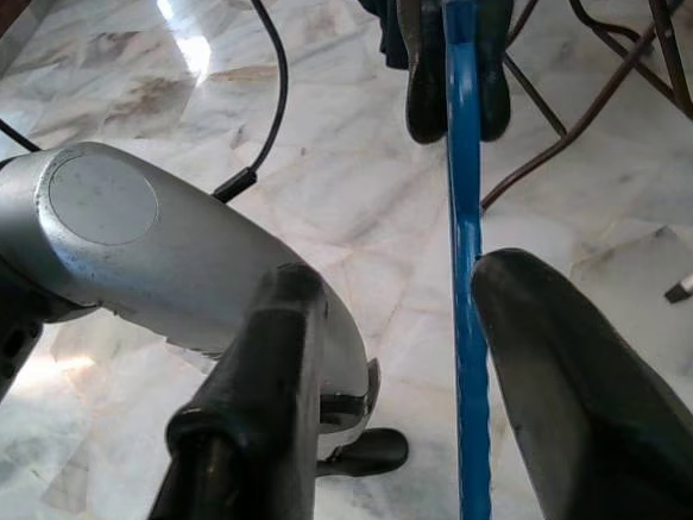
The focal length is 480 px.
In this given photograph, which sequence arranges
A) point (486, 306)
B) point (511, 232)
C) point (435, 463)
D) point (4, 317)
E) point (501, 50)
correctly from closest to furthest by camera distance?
point (486, 306), point (501, 50), point (4, 317), point (435, 463), point (511, 232)

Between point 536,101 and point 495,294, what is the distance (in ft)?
3.329

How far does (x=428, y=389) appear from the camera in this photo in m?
0.797

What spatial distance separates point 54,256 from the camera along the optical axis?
0.223 meters

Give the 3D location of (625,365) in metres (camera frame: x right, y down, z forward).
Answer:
(0.038, 0.014, 0.065)

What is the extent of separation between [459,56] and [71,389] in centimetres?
110.3

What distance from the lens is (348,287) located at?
3.159ft

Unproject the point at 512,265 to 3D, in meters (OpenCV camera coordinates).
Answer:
(0.032, 0.001, 0.092)

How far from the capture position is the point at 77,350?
3.471 ft

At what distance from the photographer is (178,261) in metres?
0.244

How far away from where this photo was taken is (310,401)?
0.292ft

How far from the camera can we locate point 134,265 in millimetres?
234

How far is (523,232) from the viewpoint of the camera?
37.62 inches

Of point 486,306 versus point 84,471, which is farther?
point 84,471

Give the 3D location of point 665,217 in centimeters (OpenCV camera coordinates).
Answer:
(61.8, -8.3, 91.4)

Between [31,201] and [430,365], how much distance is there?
69.9 cm

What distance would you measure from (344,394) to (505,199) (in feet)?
2.522

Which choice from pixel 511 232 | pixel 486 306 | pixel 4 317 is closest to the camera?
pixel 486 306

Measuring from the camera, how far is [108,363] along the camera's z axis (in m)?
1.018

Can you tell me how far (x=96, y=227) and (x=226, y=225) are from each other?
65 millimetres

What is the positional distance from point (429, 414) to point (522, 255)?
2.390 ft

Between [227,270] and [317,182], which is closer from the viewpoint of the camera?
[227,270]
